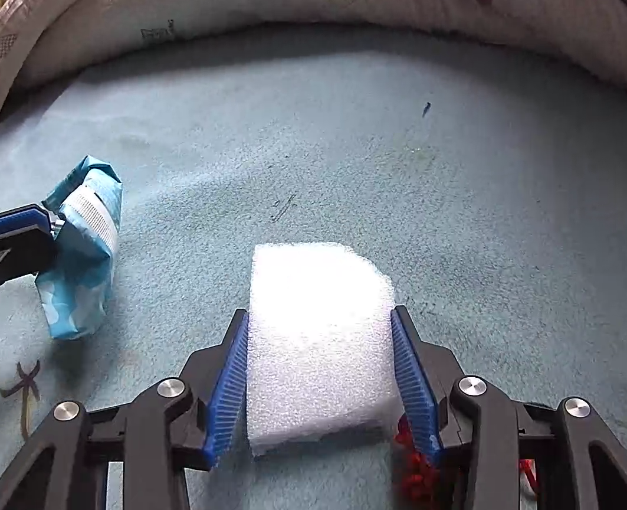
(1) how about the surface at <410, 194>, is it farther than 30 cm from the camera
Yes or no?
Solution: no
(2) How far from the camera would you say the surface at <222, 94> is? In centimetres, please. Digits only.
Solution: 25.1
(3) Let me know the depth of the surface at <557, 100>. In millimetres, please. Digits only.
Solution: 206
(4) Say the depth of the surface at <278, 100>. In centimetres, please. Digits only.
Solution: 23.4
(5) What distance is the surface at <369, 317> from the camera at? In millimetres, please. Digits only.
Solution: 114
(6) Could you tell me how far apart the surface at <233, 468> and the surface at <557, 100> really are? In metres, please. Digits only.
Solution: 0.296
